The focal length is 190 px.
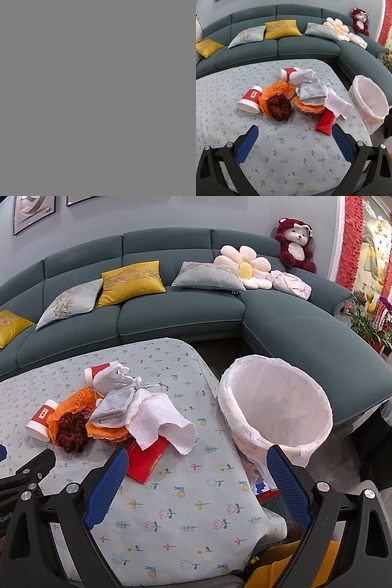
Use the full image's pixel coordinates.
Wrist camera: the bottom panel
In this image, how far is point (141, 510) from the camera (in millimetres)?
225

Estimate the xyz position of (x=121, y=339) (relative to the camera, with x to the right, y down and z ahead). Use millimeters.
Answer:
(-387, -273, 896)

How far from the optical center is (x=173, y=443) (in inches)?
11.76

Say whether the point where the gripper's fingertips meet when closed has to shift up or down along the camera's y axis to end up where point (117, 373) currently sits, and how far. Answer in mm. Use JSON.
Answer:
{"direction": "up", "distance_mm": 79}

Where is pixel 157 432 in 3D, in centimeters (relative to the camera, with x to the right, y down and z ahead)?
(-5.5, 5.8, 25.8)

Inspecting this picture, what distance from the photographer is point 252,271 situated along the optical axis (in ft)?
4.094

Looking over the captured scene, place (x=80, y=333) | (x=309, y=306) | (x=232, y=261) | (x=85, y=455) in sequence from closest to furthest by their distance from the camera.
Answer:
(x=85, y=455), (x=80, y=333), (x=309, y=306), (x=232, y=261)

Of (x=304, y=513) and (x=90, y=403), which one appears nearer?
(x=304, y=513)

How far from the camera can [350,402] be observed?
49.0 cm

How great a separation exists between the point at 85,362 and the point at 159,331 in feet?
1.649

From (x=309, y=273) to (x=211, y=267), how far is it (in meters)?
1.002

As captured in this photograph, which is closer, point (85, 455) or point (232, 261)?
point (85, 455)

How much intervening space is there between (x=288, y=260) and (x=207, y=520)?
6.400 feet

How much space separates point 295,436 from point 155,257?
1.447 metres

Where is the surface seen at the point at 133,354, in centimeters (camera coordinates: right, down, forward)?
(-17.6, -10.9, 50.4)

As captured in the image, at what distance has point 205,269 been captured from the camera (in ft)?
3.214

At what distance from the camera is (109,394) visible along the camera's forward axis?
33.6cm

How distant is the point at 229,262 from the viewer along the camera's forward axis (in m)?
1.173

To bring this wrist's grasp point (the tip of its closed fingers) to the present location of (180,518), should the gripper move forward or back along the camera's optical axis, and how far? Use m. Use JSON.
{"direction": "forward", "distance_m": 0.093}

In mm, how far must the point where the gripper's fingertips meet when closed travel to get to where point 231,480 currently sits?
171

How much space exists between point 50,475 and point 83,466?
0.081 metres

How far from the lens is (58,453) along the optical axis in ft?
0.920

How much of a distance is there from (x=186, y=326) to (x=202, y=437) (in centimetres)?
75.4

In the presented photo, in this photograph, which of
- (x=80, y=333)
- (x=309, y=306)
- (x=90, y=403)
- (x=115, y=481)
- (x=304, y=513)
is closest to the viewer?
(x=304, y=513)

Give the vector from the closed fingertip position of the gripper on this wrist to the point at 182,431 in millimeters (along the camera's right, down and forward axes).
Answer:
(-25, 21, 166)

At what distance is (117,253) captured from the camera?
1.067 metres

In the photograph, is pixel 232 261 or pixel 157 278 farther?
pixel 232 261
